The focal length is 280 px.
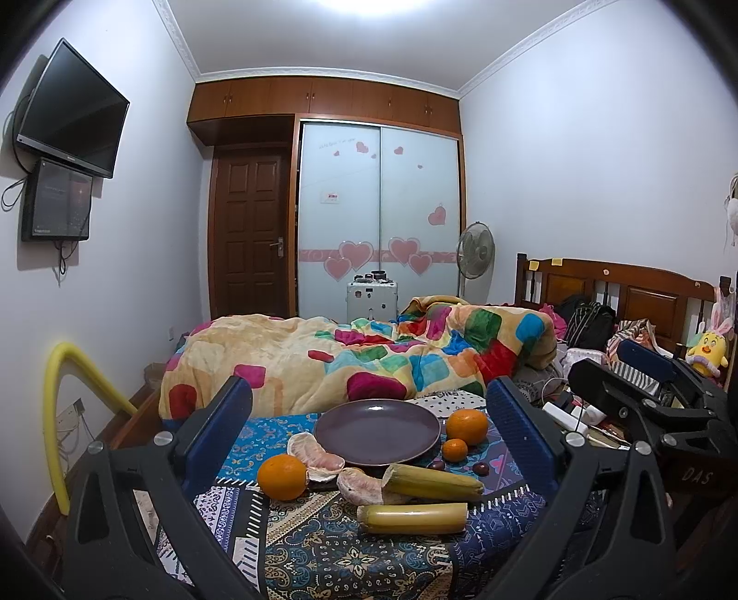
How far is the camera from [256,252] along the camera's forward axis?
265.0 centimetres

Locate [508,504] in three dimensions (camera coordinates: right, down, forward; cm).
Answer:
(16.0, 23.9, 23.3)

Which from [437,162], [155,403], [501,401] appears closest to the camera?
[501,401]

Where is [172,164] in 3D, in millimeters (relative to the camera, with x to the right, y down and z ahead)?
(-1576, -1062, 1674)

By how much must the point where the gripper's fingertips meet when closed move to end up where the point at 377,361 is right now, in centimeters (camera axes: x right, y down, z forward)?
(2.4, 15.7, 71.2)

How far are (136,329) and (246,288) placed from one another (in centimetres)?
141.7

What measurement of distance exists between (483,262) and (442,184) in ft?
2.859

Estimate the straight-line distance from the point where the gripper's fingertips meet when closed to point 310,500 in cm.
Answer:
25.8

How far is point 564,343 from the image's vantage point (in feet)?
3.691

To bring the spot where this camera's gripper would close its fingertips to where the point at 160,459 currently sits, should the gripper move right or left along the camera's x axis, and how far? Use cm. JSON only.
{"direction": "left", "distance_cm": 5.8}

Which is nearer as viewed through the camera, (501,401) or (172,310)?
(501,401)

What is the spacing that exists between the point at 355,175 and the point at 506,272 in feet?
4.715

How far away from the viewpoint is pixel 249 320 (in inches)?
41.63

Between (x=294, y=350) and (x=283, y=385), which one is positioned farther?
(x=294, y=350)

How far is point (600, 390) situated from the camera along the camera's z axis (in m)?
0.092

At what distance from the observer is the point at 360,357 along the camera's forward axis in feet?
2.977

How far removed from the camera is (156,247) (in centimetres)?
158.8

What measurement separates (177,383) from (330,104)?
236.7 cm

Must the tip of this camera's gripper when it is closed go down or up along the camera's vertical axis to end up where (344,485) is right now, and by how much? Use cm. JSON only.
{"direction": "down", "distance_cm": 17.2}

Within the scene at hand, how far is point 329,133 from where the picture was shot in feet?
6.924

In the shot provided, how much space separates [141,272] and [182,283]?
743mm

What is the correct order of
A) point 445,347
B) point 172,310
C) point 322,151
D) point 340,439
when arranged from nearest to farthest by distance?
1. point 340,439
2. point 445,347
3. point 172,310
4. point 322,151

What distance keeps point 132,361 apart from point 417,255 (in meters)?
2.305

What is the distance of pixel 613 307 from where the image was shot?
42.17 inches

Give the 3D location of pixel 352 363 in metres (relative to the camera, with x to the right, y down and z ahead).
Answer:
(-0.046, 0.174, 0.733)

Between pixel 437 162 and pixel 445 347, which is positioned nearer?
pixel 445 347

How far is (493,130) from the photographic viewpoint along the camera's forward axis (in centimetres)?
186.5
